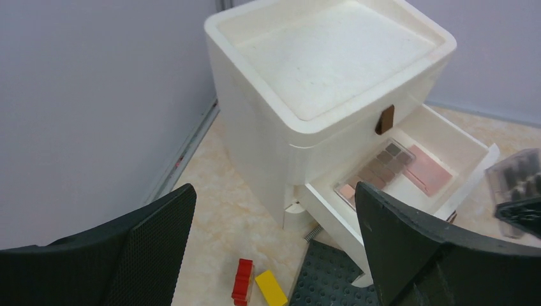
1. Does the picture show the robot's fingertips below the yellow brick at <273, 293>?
no
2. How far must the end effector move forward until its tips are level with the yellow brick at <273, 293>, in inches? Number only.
0.6
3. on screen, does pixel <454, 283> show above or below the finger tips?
below
